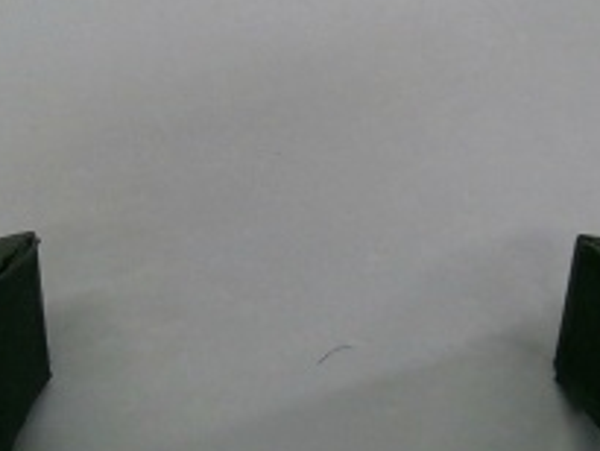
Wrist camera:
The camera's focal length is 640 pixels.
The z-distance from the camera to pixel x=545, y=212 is 12 centimeters.
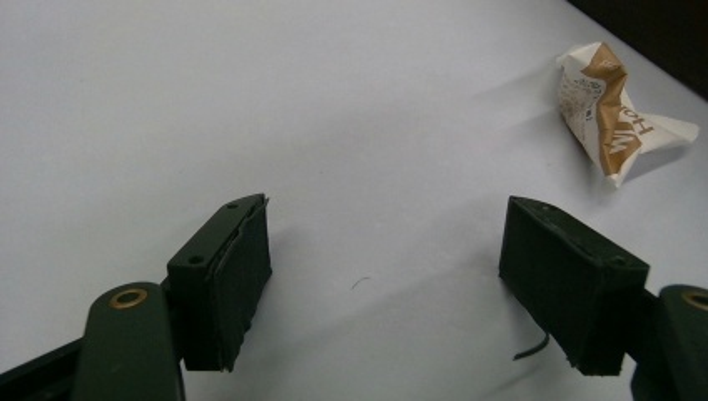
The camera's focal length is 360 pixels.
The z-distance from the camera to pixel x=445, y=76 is 14 centimeters.
